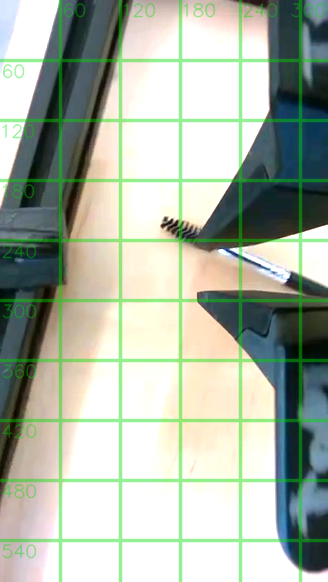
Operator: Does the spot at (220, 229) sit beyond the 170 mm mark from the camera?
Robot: No.
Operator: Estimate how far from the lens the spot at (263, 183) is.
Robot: In camera coordinates, the spot at (263, 183) has a depth of 61 mm.
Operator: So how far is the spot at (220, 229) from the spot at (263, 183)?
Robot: The distance from the spot at (220, 229) to the spot at (263, 183) is 23 mm.
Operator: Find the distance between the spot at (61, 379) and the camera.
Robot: As far as I can tell, the spot at (61, 379) is 123 mm from the camera.
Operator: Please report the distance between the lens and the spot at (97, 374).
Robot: The camera sees the spot at (97, 374) at a depth of 124 mm.
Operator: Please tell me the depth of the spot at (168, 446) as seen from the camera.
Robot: The camera is separated from the spot at (168, 446) by 122 mm.
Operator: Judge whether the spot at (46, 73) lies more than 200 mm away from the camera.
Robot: No.
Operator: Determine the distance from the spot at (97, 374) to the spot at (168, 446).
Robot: The distance of the spot at (97, 374) from the spot at (168, 446) is about 42 mm.
